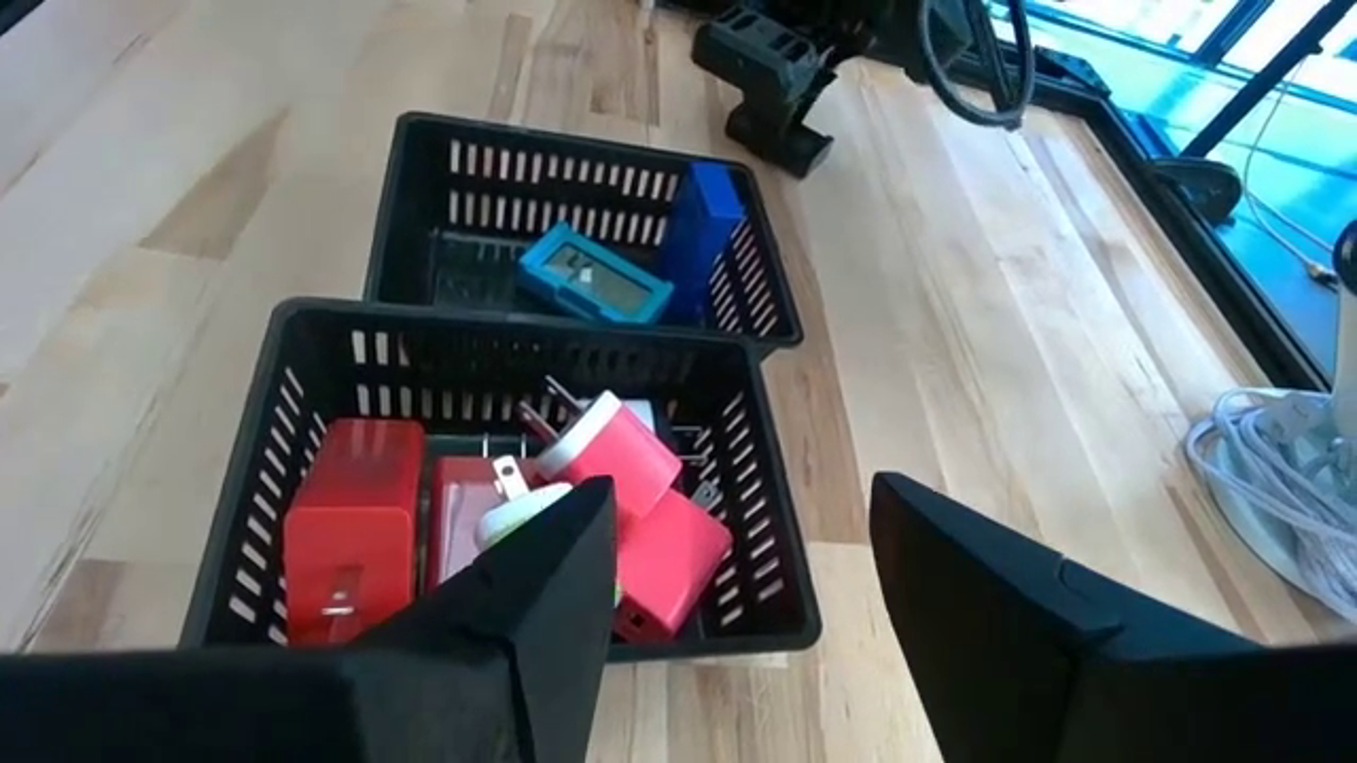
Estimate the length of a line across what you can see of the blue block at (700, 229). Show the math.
Real size ≈ 6.8 cm
Edge pixels: (666, 313), (726, 168)
Size in pixels = sqrt((726 - 666)^2 + (313 - 168)^2) = 157 px
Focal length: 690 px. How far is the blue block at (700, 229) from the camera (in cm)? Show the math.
Distance = focal length * real size / size in pixels = 690 * 6.8 / 157 = 29.9 cm
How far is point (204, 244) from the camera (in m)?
0.27
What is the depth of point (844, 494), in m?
0.29
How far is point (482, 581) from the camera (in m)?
0.07
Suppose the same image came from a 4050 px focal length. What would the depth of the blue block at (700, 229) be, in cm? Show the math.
Distance = focal length * real size / size in pixels = 4050 * 6.8 / 157 = 175.4 cm
